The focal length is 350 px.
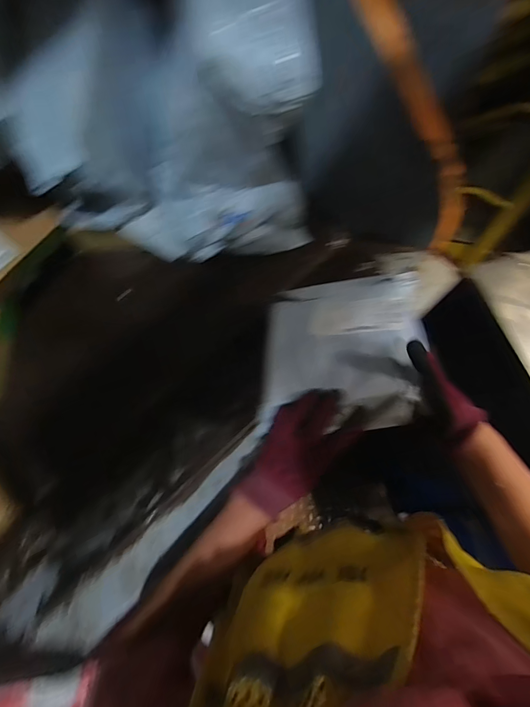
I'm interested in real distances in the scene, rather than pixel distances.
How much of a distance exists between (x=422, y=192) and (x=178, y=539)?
0.679 meters

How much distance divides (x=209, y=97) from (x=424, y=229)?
436 mm

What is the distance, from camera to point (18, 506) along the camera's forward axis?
554mm

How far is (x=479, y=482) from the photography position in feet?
1.317

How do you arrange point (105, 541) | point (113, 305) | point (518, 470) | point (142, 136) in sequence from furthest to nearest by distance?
point (113, 305) > point (142, 136) > point (105, 541) > point (518, 470)

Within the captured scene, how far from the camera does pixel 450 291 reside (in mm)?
656

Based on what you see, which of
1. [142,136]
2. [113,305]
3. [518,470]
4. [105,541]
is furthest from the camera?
[113,305]

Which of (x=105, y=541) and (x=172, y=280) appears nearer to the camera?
(x=105, y=541)

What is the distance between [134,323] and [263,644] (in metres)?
0.599

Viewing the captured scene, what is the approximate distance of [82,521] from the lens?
0.524 m

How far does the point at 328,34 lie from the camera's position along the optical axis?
0.557 meters

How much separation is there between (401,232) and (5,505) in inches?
32.98

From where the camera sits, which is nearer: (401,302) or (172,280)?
(401,302)

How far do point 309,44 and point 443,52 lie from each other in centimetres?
100.2

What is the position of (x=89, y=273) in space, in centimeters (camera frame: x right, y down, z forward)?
(-35.2, -16.1, 71.2)

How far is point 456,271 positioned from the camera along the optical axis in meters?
0.652

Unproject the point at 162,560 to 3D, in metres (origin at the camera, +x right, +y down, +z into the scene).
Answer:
(-0.138, 0.279, 0.478)

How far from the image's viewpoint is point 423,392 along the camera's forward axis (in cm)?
40.9

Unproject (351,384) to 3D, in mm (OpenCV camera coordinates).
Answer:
(105, 38, 429)

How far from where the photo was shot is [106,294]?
0.715 m

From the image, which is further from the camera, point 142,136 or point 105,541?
point 142,136

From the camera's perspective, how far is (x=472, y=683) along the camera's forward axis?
7.89 inches

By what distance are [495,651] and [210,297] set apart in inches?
26.14
